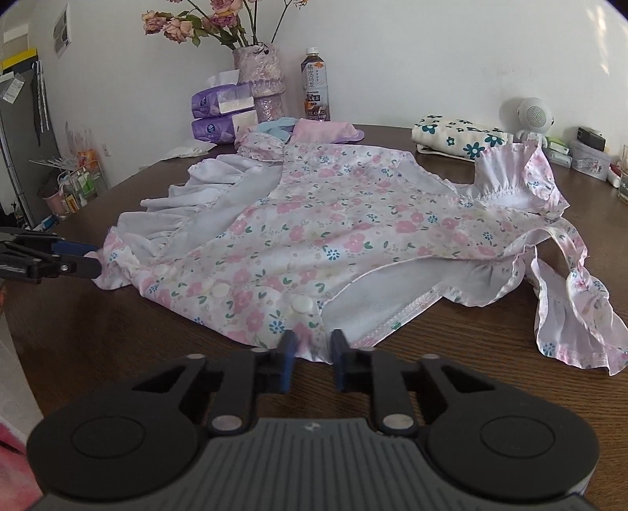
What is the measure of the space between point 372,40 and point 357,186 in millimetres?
510

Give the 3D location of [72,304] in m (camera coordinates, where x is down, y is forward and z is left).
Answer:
(0.042, 0.232, 0.260)

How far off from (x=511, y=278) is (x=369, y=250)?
0.119m

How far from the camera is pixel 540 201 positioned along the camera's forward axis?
24.4cm

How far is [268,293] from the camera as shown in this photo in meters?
0.198

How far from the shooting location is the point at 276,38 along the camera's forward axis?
63.3 centimetres

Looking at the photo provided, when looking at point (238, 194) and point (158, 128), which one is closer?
point (238, 194)

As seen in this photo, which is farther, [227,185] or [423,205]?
[227,185]

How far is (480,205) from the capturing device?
292 mm

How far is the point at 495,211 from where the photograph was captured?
0.277 metres

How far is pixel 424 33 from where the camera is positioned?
0.499m

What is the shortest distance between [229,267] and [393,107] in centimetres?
64.4

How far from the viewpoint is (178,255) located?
27.0 cm

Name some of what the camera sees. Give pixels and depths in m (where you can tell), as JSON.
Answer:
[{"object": "floral dress", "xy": [322, 220], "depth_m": 0.291}, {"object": "wire shelf rack", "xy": [75, 185]}]

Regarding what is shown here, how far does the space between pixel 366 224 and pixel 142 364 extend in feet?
0.752

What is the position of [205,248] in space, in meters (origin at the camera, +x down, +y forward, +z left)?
(-0.017, 0.268, 0.105)

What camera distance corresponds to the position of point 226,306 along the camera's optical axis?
20.4 centimetres

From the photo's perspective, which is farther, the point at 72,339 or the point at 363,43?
the point at 363,43
